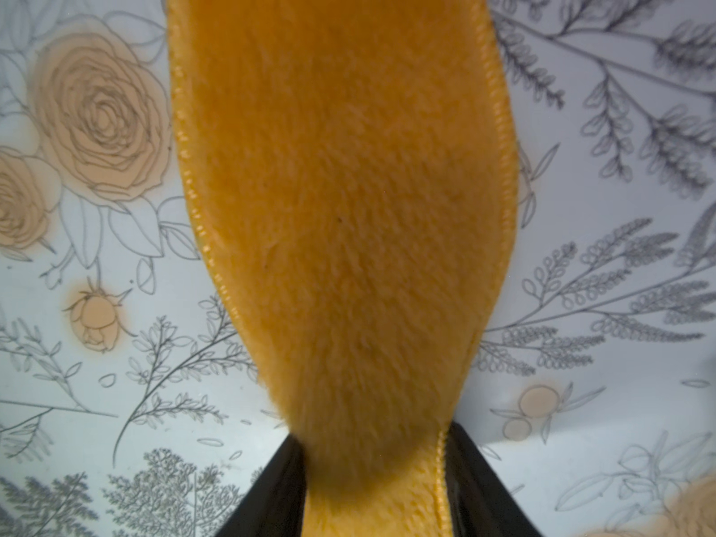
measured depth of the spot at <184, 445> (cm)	10.8
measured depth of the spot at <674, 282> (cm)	7.4
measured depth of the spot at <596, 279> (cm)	7.7
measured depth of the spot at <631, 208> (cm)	7.1
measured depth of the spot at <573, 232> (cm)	7.4
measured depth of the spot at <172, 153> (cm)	8.3
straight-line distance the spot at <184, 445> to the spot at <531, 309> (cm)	12.2
